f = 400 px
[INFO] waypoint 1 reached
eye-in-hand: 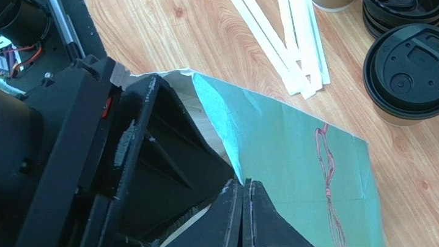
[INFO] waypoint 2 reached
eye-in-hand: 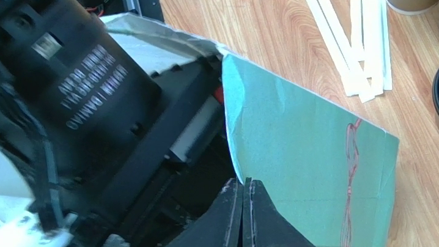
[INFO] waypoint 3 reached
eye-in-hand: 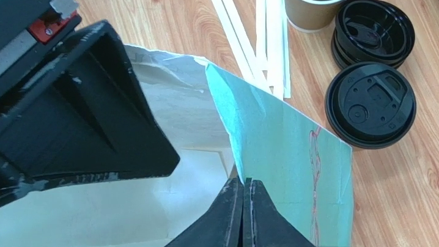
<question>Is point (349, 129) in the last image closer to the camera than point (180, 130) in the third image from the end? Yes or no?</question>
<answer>no</answer>
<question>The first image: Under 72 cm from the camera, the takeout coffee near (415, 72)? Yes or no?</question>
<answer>yes</answer>
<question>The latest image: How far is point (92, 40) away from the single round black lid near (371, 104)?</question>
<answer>30.0 cm</answer>
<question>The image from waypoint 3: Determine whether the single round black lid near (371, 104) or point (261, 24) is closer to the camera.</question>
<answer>the single round black lid near (371, 104)</answer>
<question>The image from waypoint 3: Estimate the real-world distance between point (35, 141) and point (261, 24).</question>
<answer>41.9 cm</answer>
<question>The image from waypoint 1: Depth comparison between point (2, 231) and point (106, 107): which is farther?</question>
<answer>point (106, 107)</answer>
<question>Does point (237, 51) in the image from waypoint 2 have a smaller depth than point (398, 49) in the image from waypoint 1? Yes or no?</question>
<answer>no</answer>
